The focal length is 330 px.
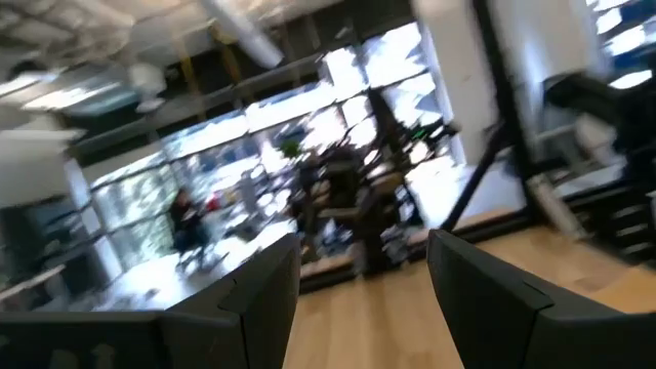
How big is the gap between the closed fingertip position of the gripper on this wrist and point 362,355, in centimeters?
45.7

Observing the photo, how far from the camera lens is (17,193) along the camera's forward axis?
3607 millimetres

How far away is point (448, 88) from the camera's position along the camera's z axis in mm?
4067

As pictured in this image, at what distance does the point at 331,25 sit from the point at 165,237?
10.980 ft

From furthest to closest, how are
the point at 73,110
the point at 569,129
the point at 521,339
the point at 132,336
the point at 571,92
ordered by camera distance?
the point at 73,110 > the point at 569,129 > the point at 571,92 > the point at 521,339 > the point at 132,336

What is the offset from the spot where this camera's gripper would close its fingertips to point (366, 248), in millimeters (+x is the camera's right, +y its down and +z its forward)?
(71, 120, 657)

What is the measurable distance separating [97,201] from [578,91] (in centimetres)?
497.8

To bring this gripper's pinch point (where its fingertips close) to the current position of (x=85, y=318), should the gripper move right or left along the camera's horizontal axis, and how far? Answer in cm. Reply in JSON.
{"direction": "left", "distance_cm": 3.7}

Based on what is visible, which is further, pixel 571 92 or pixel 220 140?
pixel 220 140

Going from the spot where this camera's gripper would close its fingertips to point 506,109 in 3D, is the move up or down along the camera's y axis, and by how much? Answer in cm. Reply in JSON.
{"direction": "up", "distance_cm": 18.7}

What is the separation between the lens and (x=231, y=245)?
3941mm

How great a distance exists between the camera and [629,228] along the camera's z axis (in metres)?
0.709

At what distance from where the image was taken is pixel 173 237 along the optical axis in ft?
13.392

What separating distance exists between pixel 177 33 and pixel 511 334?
14.049ft

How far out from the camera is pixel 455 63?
13.231 feet

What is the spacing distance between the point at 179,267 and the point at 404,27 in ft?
13.224

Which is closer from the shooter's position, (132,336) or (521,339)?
(132,336)

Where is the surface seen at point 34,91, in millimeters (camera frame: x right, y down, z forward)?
(-3226, -1048, 3571)

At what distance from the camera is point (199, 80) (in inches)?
158.88

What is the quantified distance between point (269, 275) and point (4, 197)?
4.846 meters

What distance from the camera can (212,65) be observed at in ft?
13.160

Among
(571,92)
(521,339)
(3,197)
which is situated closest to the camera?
(521,339)

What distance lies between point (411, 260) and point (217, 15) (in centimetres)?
307.1

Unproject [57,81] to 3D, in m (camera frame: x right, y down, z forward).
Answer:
(-2.952, -1.152, 3.547)

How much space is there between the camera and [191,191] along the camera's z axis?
4139 millimetres

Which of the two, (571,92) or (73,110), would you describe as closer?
(571,92)

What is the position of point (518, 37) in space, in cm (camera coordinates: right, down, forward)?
(215.4, -173.9, 379.4)
